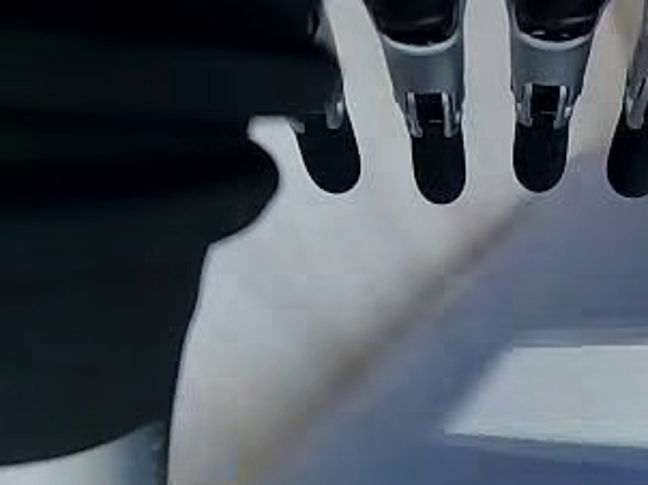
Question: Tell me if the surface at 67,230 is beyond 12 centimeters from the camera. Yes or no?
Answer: no

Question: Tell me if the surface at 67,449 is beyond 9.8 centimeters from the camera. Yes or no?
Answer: no

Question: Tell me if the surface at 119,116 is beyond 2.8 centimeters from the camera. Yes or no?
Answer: yes

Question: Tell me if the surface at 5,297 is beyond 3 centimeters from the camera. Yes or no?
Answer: yes

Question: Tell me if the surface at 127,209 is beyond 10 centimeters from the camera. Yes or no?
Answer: no

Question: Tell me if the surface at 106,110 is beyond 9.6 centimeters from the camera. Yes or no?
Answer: no

